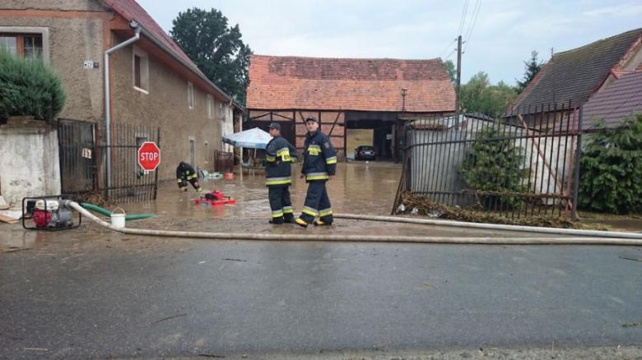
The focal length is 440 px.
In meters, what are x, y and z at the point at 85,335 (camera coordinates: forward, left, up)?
(3.18, 1.69, -1.12)

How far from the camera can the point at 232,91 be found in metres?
48.7

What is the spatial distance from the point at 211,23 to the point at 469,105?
95.4ft

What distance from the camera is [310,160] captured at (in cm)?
702

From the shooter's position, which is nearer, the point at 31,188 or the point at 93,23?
the point at 31,188

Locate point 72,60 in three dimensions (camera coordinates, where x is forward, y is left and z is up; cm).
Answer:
(1077, 603, 290)

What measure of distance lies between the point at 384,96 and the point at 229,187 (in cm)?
1974

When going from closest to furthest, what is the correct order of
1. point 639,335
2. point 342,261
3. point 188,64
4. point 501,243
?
point 639,335 → point 342,261 → point 501,243 → point 188,64

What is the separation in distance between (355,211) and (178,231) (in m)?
4.20

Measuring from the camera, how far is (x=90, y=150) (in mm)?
9562

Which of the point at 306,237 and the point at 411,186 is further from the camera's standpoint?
the point at 411,186

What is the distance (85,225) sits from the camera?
722 centimetres

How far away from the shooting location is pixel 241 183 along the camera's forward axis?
54.7ft

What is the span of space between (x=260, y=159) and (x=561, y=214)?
68.4ft

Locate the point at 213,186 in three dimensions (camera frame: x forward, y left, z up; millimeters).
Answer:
(15477, 3742, -244)

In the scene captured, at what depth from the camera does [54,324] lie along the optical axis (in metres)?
3.36

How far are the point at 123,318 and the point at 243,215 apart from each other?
17.1ft

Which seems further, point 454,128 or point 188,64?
point 188,64

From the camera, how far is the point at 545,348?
311cm

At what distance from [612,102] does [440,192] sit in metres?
8.66

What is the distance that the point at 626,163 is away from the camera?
9305 millimetres

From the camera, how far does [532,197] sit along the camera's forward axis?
7.77 meters

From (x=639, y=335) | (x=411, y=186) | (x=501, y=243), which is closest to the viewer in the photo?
(x=639, y=335)
